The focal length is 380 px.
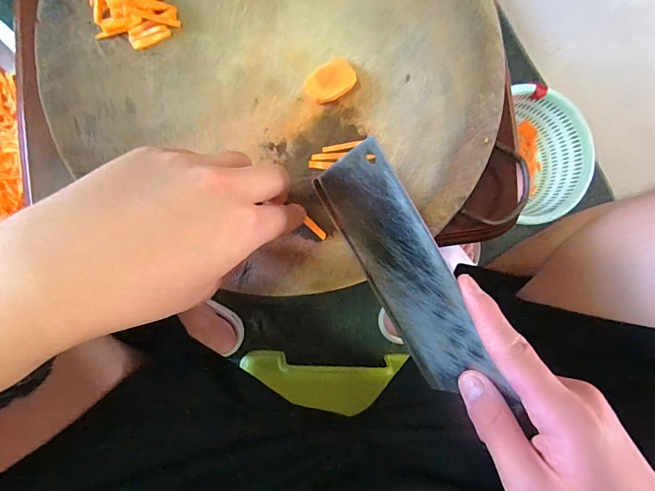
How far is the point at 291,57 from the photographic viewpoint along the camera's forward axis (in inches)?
11.44

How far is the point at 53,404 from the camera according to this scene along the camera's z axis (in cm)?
27.2

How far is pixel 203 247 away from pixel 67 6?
0.766 ft

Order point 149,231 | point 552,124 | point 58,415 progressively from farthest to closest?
point 552,124
point 58,415
point 149,231

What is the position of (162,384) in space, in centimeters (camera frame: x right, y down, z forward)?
(-14.9, 12.5, 34.4)

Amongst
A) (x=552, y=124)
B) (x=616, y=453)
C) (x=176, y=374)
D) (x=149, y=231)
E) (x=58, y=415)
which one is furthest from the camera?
(x=552, y=124)

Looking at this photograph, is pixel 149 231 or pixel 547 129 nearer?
pixel 149 231

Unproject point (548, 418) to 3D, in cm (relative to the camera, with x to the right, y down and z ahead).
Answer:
(11.5, 9.0, 19.6)

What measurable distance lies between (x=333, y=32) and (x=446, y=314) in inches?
8.91

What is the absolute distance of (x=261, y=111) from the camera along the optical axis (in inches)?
11.36

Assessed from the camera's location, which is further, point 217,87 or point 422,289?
point 217,87

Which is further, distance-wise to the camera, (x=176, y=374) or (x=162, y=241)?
(x=176, y=374)

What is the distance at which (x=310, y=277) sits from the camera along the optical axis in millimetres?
289

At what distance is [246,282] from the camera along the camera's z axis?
28.4 centimetres

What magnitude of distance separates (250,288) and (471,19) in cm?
27.3

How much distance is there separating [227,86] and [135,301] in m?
0.186

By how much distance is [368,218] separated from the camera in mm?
250

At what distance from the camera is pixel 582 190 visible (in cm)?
71.2

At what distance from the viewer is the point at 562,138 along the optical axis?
0.768m

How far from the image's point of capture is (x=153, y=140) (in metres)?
0.279

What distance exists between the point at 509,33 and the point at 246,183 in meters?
0.840

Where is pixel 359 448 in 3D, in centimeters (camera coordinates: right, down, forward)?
(3.3, 21.1, 39.3)

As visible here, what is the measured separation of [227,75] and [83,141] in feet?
0.371
